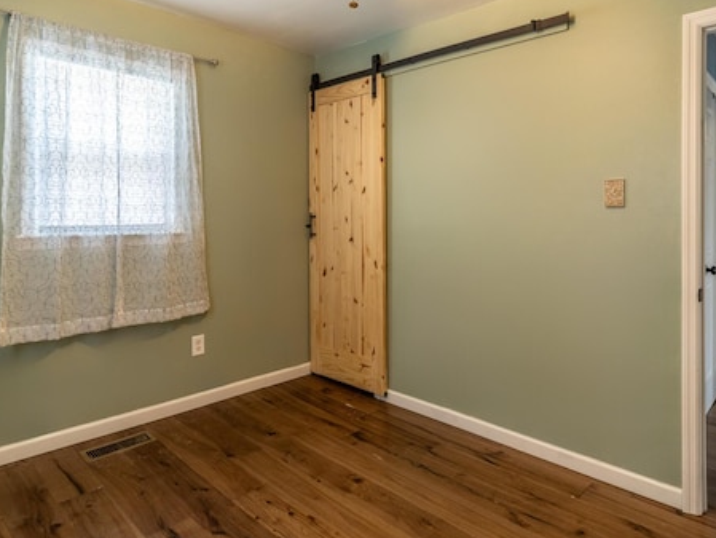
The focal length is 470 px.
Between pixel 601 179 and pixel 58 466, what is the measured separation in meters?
2.98

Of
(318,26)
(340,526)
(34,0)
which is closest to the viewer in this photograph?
(340,526)

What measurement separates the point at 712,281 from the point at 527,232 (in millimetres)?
1725

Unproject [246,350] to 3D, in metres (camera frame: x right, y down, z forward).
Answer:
(-0.78, 0.57, 3.36)

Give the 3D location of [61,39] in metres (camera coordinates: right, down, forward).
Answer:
(-1.50, -1.17, 2.42)

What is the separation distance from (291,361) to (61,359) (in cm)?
151

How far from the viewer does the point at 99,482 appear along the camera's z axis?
228 cm

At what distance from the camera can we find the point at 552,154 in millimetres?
2290

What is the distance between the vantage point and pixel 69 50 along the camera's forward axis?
8.04 ft

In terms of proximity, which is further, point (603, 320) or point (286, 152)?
point (286, 152)

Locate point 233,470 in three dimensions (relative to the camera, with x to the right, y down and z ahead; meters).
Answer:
(-0.60, 0.98, 2.37)

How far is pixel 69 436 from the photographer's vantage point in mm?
2632

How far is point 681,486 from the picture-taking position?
196 cm

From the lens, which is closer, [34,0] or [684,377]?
[684,377]

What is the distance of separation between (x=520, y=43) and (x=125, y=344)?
276 cm

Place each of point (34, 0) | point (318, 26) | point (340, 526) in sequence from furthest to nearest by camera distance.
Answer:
point (318, 26), point (34, 0), point (340, 526)

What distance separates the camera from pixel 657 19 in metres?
1.93

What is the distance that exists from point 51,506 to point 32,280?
106 centimetres

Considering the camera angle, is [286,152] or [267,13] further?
[286,152]

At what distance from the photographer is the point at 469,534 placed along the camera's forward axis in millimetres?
1854

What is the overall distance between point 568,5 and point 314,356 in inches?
110

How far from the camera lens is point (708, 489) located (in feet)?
6.87

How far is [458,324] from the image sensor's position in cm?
278
